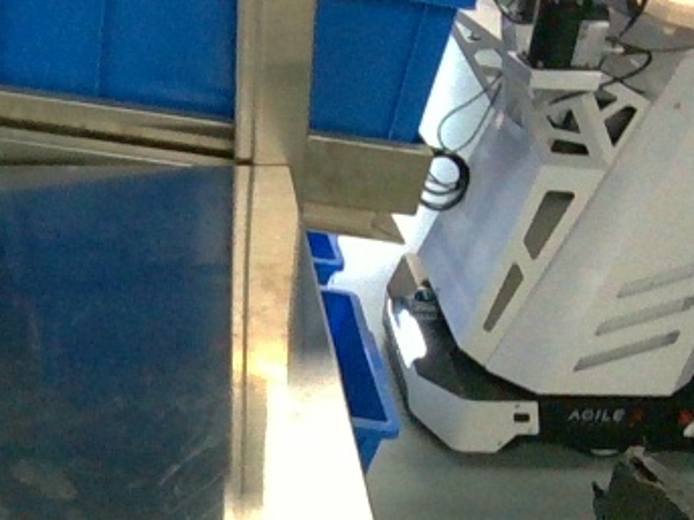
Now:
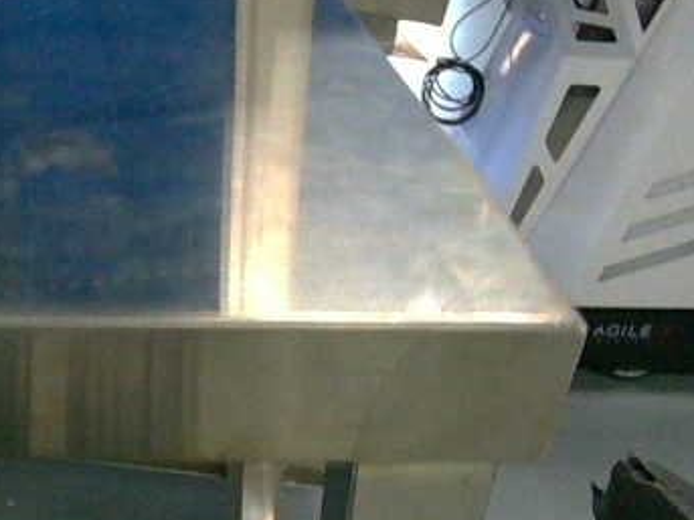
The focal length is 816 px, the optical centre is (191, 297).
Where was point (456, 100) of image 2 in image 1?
[444, 184]
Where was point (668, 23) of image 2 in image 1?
[636, 139]
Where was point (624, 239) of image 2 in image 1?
[597, 334]
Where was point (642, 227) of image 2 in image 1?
[614, 323]
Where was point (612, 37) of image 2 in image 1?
[584, 151]
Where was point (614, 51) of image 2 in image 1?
[586, 163]
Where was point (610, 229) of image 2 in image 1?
[584, 325]
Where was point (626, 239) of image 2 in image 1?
[599, 334]
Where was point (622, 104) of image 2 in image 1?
[594, 211]
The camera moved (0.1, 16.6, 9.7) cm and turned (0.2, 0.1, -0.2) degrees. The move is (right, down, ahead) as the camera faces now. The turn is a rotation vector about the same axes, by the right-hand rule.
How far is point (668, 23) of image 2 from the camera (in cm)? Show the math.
Match in image 1: (636, 139)
Lens distortion: small
With the camera's turn undone = (636, 139) rotated by (-0.2, -0.1, 0.2) degrees = (634, 144)
Disparity in y = 144 - 23 = 121 px
Pixels from centre = 144 - 297 = -153 px
Depth = (focal length * move down - pixels from centre * move ahead) / disparity = (816 * 16.6 - (-153) * 9.7) / 121 = (13545.6 - (-1484.1)) / 121 = 15029.7 / 121 = 124.2 cm
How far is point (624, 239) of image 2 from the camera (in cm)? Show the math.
Match in image 1: (597, 334)
Lens distortion: small
With the camera's turn undone = (597, 334) rotated by (-0.2, -0.1, 0.2) degrees = (595, 338)
Disparity in y = 338 - 239 = 99 px
Pixels from centre = 338 - 297 = 41 px
Depth = (focal length * move down - pixels from centre * move ahead) / disparity = (816 * 16.6 - 41 * 9.7) / 99 = (13545.6 - 397.7) / 99 = 13147.9 / 99 = 132.8 cm
